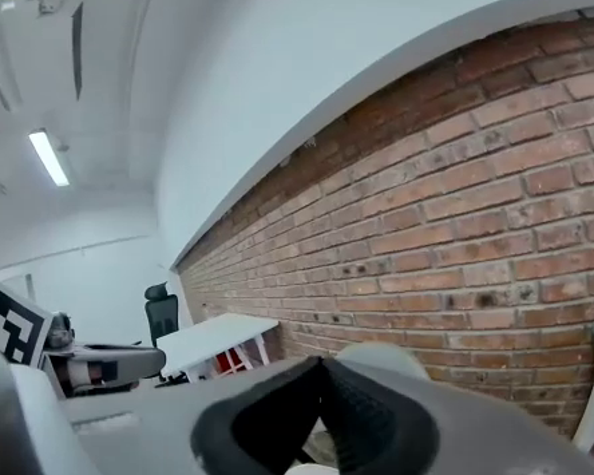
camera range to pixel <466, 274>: 38 centimeters
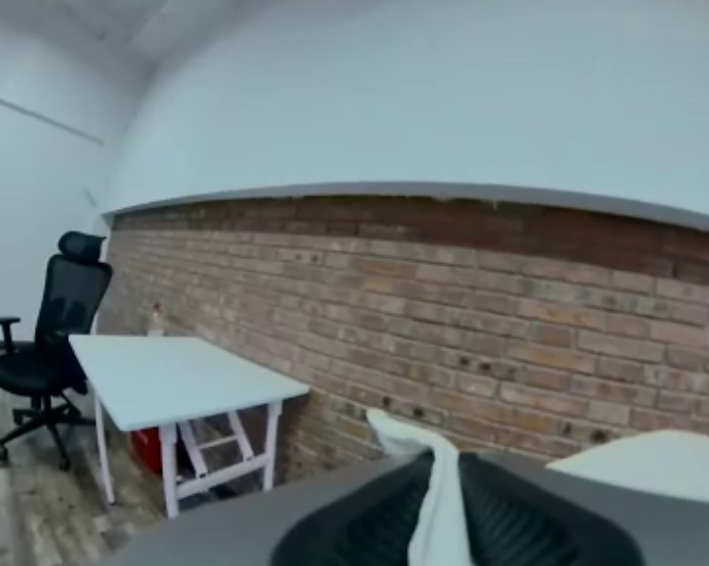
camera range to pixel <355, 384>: 95 centimeters
